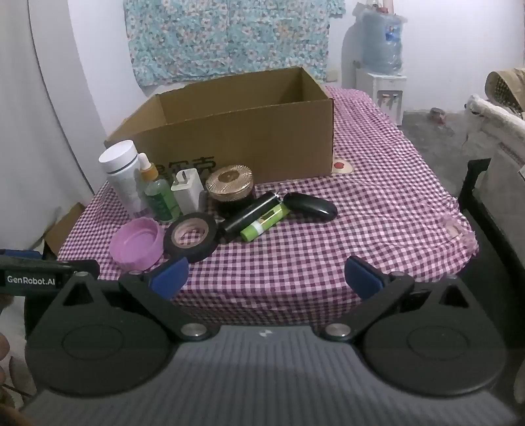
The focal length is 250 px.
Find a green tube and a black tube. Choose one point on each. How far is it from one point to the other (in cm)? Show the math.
Green tube: at (270, 218), depth: about 27.3 cm
Black tube: at (230, 228), depth: about 26.3 cm
Gap across the image: about 4.5 cm
Depth gap = 27.3 - 26.3 = 1.0 cm
Straight-line distance = sqrt(gap across the image^2 + depth gap^2) = sqrt(4.5^2 + 1.0^2) = 4.6 cm
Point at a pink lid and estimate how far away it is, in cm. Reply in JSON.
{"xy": [135, 247], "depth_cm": 28.7}
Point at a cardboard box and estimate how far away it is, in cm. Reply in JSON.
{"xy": [268, 122], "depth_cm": 28.3}
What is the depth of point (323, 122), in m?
0.286
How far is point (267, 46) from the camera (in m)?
1.311
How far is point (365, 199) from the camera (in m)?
0.290
